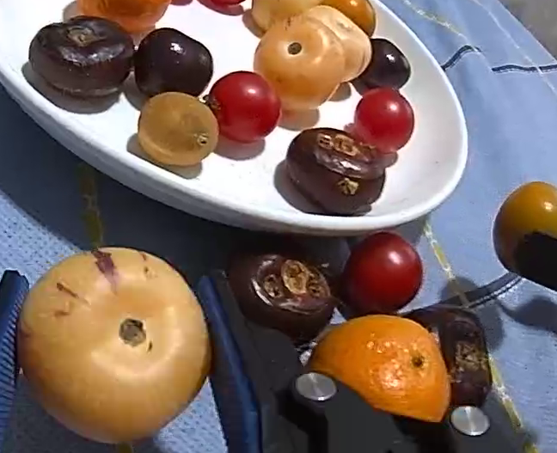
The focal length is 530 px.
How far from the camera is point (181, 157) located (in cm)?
18.1

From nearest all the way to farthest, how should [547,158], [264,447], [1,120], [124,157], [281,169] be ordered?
[264,447], [124,157], [1,120], [281,169], [547,158]

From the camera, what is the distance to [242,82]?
201 millimetres

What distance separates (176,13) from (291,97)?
89mm

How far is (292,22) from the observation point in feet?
0.757

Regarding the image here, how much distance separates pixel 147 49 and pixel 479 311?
0.606ft

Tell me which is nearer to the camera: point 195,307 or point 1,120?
point 195,307

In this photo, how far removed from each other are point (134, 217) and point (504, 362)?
17.1 cm

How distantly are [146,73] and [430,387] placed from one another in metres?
0.152

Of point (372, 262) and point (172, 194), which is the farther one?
point (372, 262)

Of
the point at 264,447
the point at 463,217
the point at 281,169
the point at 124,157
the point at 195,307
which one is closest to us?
the point at 264,447

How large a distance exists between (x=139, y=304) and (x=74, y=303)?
13mm

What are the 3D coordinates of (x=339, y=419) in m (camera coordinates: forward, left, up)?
(0.079, -0.011, -0.030)

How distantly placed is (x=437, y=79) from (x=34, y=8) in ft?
0.719

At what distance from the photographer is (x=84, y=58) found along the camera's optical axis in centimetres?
17.7

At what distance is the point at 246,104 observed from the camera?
0.657 ft

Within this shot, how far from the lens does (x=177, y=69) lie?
19.7 centimetres

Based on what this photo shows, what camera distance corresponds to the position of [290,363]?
9.5 centimetres

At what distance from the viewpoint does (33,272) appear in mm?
151

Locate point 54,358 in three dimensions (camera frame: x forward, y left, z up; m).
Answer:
(0.089, 0.040, -0.025)

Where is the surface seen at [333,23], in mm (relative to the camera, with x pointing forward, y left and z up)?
(254, -32, 100)

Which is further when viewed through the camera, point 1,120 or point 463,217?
point 463,217

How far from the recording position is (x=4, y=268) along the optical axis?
0.147 meters
